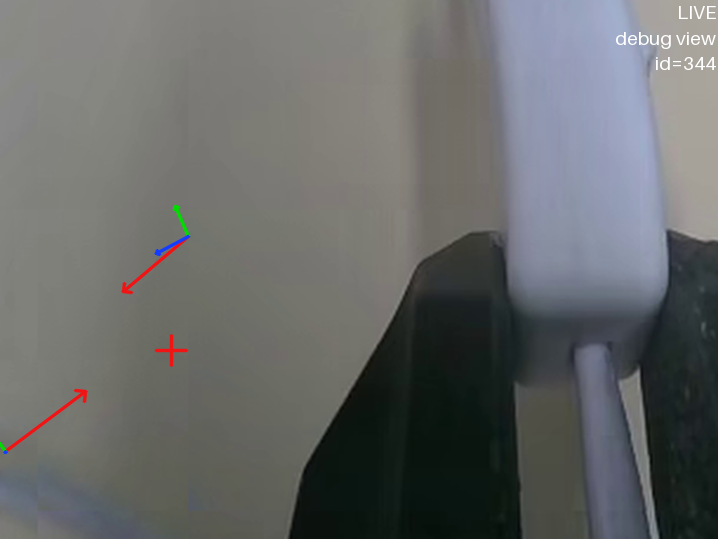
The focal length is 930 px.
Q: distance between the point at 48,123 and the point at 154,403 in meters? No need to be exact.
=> 0.05 m.
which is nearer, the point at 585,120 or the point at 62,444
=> The point at 585,120.
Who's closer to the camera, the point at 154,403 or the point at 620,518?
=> The point at 620,518.
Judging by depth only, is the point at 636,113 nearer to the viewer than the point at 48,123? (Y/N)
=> Y.
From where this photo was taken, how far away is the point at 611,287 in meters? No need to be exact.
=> 0.08 m.
